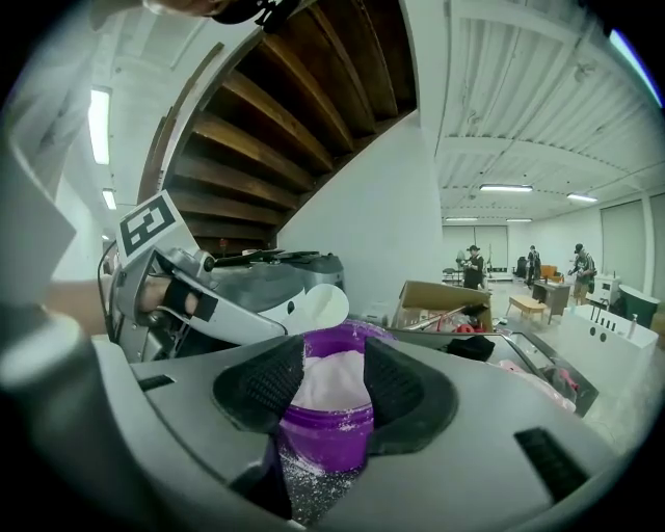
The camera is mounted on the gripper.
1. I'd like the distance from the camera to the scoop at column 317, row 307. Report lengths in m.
The depth is 0.156 m.
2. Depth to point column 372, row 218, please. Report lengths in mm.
About 1413 mm.
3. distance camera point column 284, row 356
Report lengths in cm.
That's 7.4 cm.
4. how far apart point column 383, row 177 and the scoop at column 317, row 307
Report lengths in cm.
My estimate is 150.6 cm.
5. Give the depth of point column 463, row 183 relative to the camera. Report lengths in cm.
264.5 cm.
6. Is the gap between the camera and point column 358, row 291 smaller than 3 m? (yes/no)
Yes.
